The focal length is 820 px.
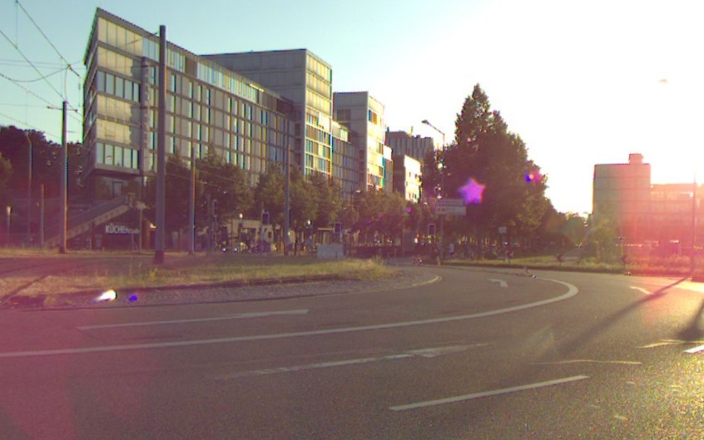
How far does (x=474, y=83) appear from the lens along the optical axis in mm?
75062

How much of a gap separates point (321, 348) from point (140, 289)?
772 cm

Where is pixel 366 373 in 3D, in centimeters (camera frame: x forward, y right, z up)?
(846, 14, -152)

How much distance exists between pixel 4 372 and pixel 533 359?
19.1 ft

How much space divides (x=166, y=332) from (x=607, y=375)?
5.68m

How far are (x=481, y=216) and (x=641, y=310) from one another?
2224 inches

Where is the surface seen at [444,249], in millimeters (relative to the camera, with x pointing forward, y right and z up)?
(69382, 7769, -2351)

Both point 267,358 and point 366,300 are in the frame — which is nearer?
point 267,358

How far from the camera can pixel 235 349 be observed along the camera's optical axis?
988 centimetres

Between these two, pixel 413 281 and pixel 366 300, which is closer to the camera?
pixel 366 300

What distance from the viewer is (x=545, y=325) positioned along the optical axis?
43.7 feet

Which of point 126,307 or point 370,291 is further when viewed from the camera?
point 370,291

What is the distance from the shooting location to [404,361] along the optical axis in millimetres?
9296

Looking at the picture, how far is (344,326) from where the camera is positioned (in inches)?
480

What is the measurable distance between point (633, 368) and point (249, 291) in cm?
932

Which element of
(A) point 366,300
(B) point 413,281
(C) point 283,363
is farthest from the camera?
(B) point 413,281

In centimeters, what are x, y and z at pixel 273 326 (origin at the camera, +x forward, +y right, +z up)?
(1193, -116, -150)

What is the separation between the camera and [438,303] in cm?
1657

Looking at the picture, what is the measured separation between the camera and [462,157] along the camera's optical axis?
70.5 meters

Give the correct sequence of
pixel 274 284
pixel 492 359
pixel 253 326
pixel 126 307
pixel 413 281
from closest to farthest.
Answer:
pixel 492 359
pixel 253 326
pixel 126 307
pixel 274 284
pixel 413 281

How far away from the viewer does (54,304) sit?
13.5 m

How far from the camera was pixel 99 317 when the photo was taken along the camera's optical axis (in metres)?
12.5

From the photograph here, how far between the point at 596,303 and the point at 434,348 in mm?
9048
